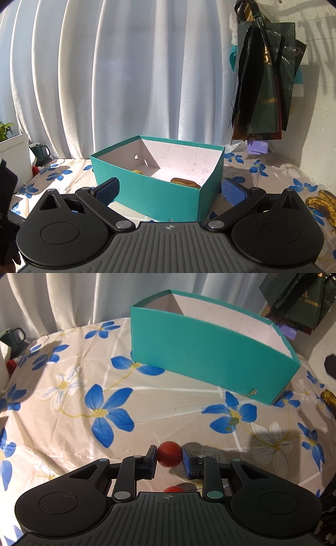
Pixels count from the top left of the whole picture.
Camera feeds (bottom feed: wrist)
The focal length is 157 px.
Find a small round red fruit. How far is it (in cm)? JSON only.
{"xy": [169, 452], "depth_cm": 13.1}
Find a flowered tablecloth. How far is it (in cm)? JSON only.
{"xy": [105, 407], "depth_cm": 21.9}
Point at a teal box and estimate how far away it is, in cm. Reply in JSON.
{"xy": [210, 357], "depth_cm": 22.8}
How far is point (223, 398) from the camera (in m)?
0.254
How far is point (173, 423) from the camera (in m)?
0.216
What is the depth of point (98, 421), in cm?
20.4
